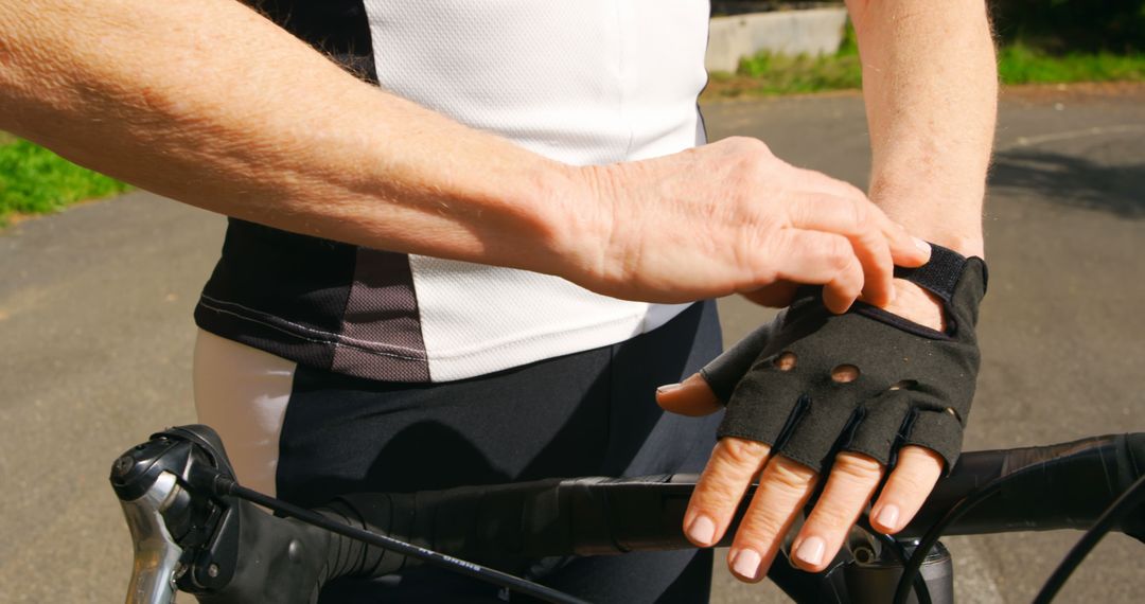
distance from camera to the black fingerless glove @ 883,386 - 0.702 metres.
